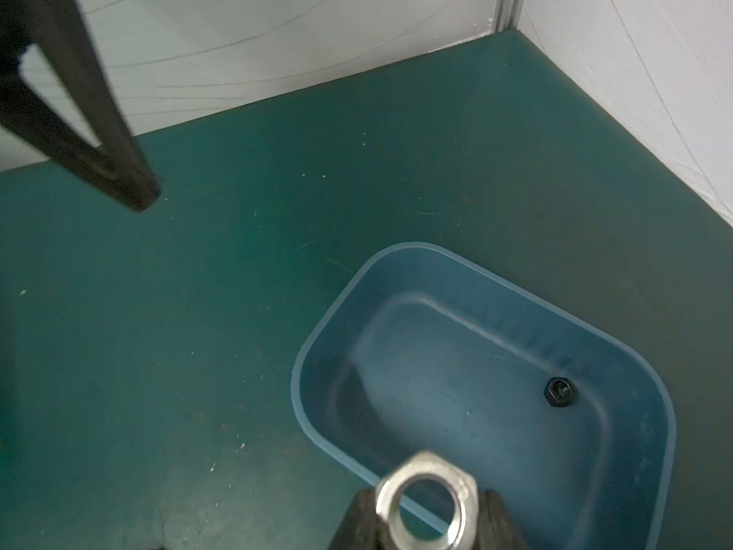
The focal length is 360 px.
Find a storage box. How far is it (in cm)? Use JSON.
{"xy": [449, 275], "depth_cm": 31.1}
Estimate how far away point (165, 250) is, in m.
0.36
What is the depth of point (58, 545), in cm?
24.3
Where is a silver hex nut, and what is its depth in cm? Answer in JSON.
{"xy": [426, 516], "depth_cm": 20.0}
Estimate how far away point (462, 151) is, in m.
0.46
